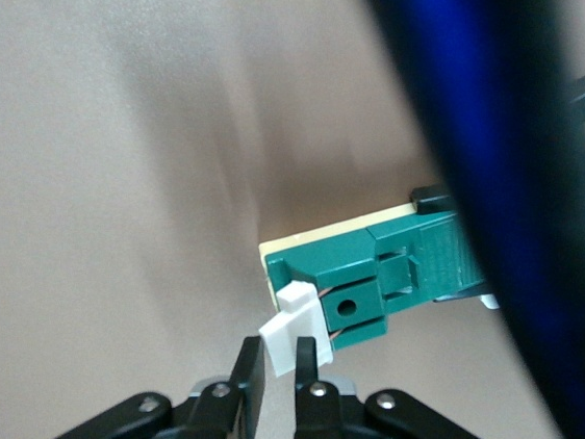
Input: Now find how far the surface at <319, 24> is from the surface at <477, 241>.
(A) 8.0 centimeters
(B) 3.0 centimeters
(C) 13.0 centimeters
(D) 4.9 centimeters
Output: C
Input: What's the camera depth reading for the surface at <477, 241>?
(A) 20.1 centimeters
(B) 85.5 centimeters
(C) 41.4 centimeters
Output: A
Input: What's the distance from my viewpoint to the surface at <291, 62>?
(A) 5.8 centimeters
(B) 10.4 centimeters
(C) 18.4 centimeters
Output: C
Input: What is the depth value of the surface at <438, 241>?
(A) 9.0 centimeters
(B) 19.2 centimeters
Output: B
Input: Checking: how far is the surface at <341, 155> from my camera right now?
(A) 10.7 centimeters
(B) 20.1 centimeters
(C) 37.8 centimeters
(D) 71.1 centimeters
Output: B
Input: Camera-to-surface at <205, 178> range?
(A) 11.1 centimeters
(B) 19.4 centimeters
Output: B
